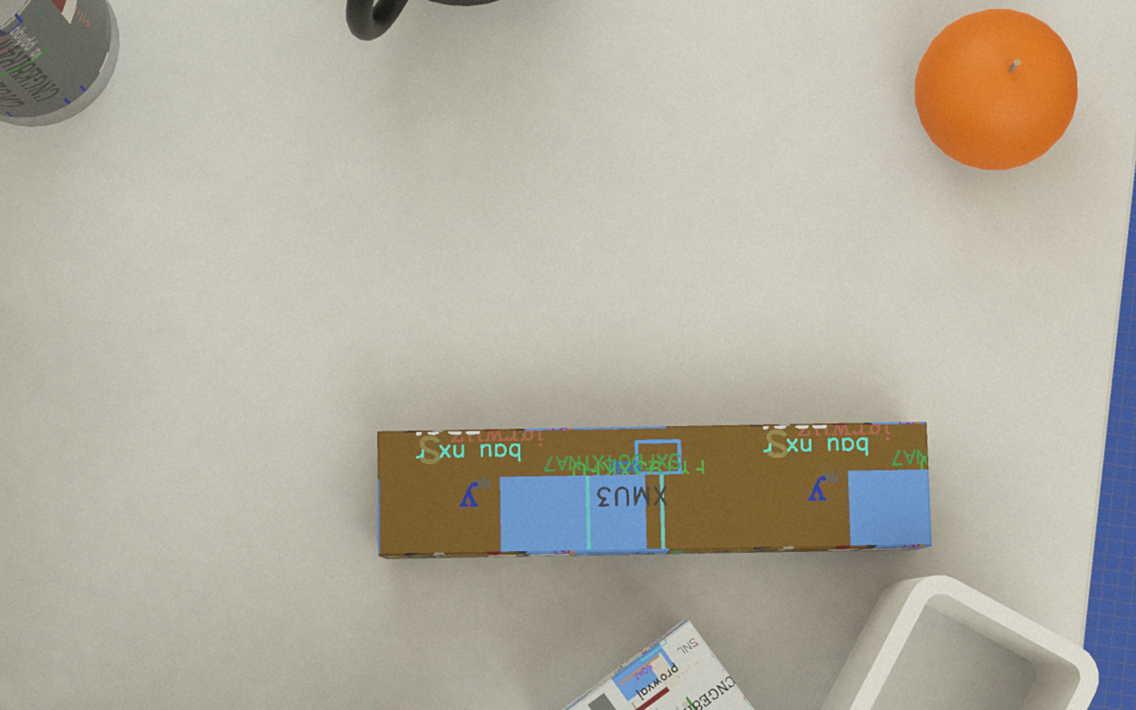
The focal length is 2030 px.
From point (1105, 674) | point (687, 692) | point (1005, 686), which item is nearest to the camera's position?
point (687, 692)

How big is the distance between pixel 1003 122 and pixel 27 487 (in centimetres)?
39.8

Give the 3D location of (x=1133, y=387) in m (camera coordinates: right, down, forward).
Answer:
(0.483, 0.028, 1.735)

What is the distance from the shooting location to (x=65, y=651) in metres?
0.780

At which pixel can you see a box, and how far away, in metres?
(653, 490), 0.750 metres

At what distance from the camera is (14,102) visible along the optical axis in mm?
770

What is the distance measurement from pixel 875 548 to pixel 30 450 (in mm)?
328

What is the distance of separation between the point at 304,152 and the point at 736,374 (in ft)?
0.630

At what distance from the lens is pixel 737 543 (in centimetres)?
74.8

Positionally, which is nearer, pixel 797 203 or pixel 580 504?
pixel 580 504

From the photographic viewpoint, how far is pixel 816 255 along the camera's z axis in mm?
799

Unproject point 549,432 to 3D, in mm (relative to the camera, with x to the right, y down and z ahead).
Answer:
(-7, 29, 753)

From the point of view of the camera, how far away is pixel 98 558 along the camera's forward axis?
0.784 metres

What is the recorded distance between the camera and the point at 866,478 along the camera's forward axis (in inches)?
29.56

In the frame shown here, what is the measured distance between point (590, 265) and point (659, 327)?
37 millimetres

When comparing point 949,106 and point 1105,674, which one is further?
point 1105,674

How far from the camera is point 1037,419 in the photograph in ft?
2.593

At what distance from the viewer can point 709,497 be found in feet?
2.461
